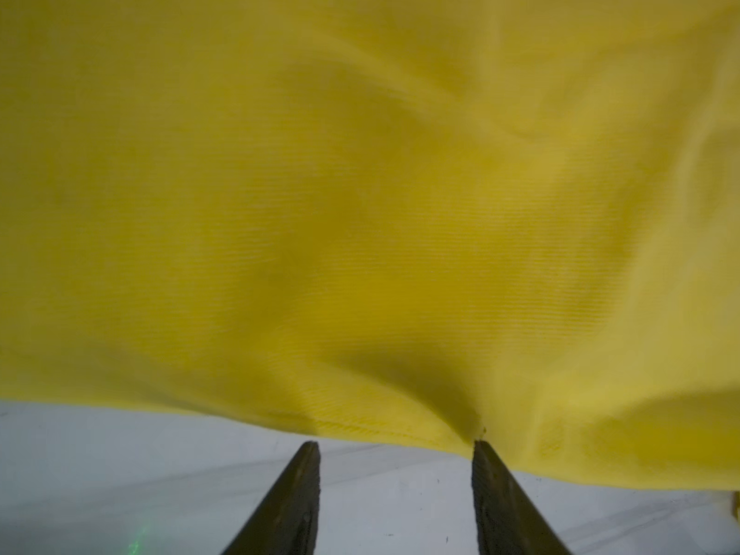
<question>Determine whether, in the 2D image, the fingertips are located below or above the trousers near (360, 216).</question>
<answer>The fingertips appear below the trousers near (360, 216) in the 2D image.</answer>
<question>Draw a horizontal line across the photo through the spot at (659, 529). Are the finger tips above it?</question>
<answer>Yes.</answer>
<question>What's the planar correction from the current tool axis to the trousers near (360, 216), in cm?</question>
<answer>The move is 0.4 cm to the left and 6.4 cm up.</answer>
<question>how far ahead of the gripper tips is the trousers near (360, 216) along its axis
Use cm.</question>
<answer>2.1 cm ahead.</answer>
